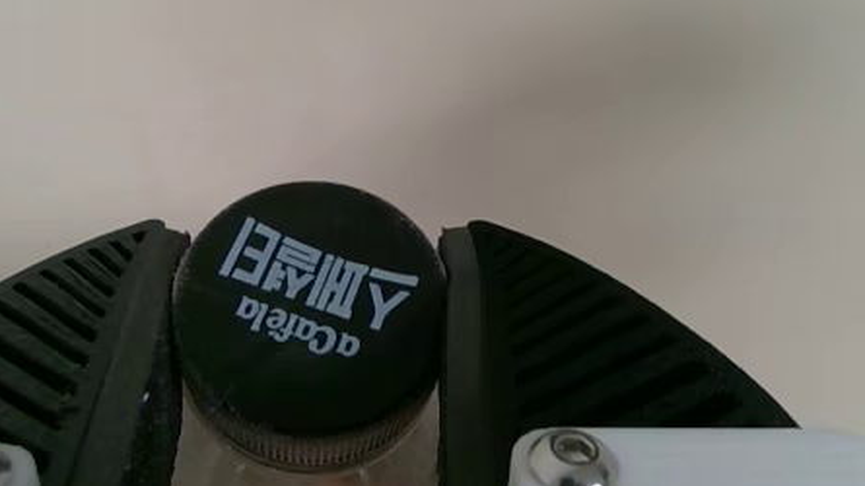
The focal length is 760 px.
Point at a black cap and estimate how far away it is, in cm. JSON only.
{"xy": [306, 313], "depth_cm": 10.6}
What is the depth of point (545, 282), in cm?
10.6
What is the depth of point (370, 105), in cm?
33.1
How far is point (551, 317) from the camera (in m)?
0.098
